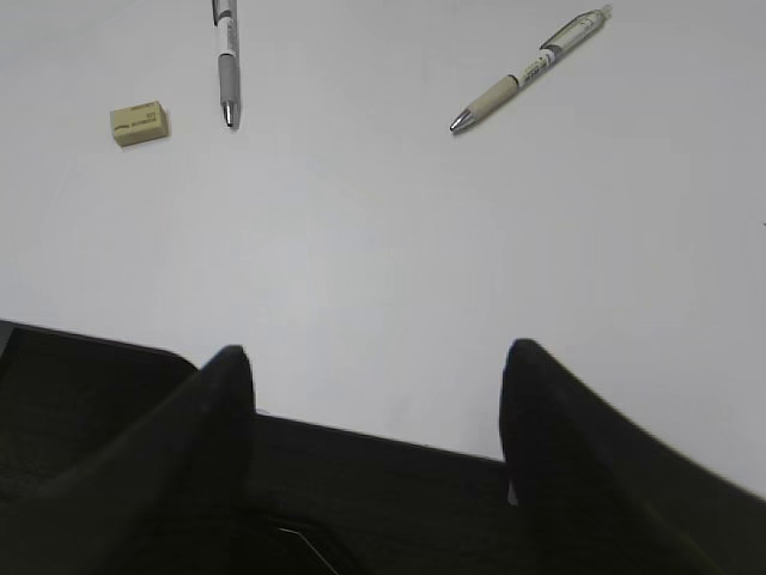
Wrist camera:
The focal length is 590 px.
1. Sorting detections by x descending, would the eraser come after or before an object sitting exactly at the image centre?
After
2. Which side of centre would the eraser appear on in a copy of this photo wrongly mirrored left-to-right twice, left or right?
Left
